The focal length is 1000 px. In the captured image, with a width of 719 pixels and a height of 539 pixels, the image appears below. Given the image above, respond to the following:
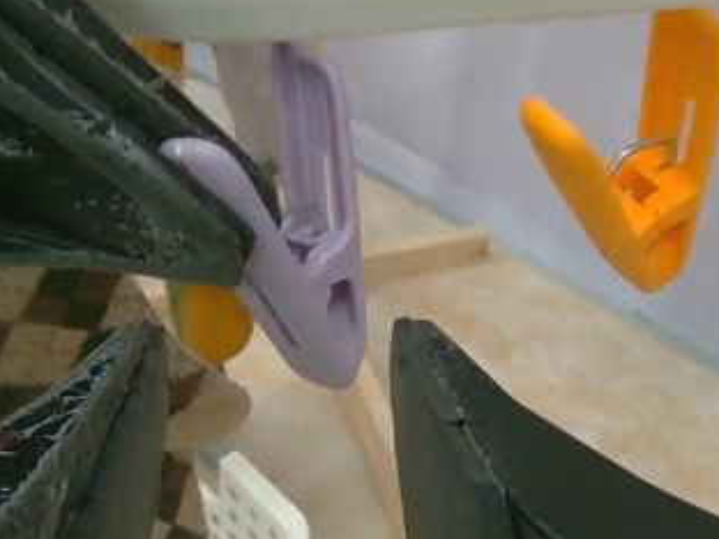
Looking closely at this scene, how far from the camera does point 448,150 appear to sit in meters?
0.782

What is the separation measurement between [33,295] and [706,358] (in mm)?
503

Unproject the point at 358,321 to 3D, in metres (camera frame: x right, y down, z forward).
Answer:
(-0.001, 0.009, 0.177)

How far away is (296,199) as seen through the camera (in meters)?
0.168

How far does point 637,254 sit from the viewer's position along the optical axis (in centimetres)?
16.3

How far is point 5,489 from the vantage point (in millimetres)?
83

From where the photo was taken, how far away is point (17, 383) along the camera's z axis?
28.1 cm

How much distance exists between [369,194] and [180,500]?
444 mm

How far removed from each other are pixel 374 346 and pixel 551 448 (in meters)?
0.551

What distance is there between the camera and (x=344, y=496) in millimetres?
565

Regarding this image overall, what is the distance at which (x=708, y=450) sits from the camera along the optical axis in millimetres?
600

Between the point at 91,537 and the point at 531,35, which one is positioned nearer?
the point at 91,537

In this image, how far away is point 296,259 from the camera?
16.4 cm

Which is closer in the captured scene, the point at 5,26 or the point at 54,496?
the point at 54,496

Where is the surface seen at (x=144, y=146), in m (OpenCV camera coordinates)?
(-0.032, -0.018, 0.146)

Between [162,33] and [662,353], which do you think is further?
[662,353]

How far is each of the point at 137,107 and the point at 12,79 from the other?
1.9 cm

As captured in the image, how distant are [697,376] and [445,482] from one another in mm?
581

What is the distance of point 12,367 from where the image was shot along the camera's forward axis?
28.0 cm

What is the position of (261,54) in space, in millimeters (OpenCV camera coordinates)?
(-16, -35, 160)

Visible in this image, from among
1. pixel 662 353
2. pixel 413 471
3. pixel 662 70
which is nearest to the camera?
pixel 413 471

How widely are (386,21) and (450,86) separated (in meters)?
0.614

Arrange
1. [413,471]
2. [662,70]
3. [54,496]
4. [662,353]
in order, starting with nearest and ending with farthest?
[54,496] → [413,471] → [662,70] → [662,353]
